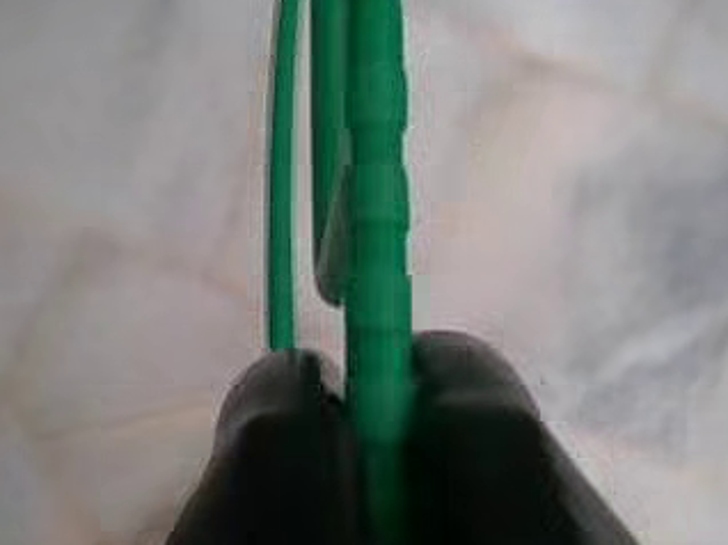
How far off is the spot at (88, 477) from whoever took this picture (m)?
Roughly 0.629 metres.

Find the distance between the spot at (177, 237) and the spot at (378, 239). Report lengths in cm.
Around 61.3 centimetres, point to point.

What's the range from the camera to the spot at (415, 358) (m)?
Approximately 0.082 metres.

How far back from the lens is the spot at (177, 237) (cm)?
Depth: 67.9 centimetres.

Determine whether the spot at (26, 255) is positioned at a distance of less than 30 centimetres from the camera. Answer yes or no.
No.

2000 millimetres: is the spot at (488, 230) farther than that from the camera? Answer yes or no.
No.

